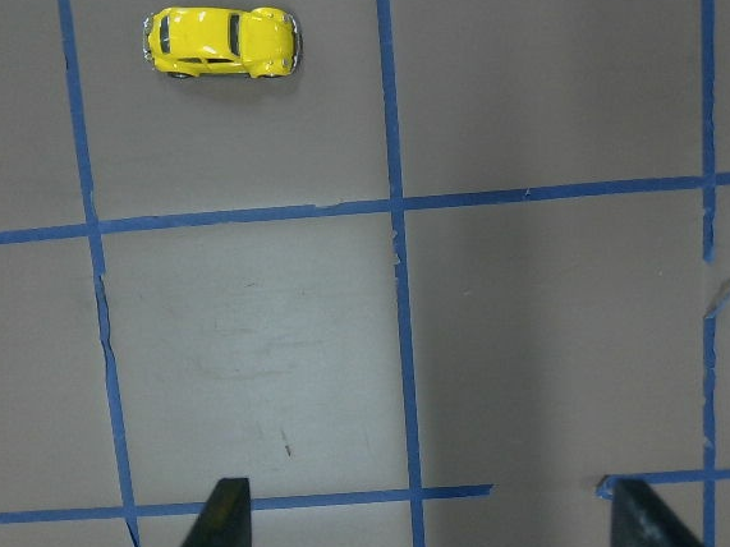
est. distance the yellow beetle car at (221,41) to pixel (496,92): 0.21 metres
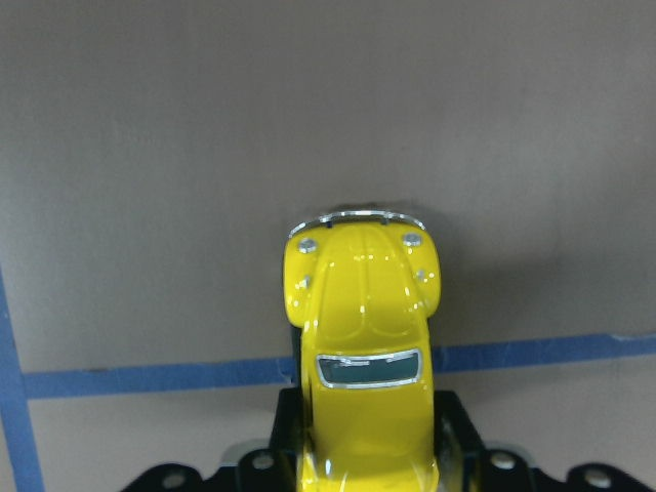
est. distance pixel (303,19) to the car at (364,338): 0.10 metres
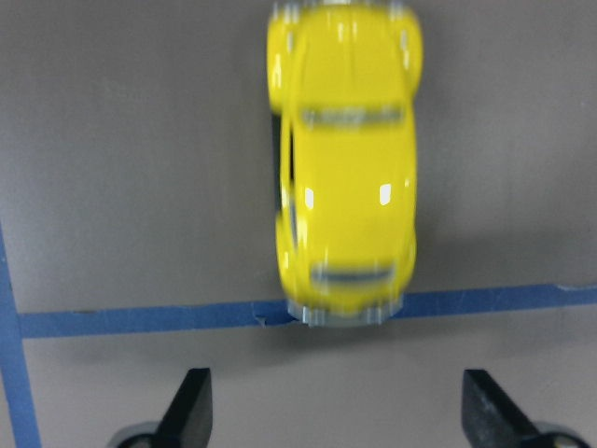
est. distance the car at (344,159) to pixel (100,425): 0.14 metres
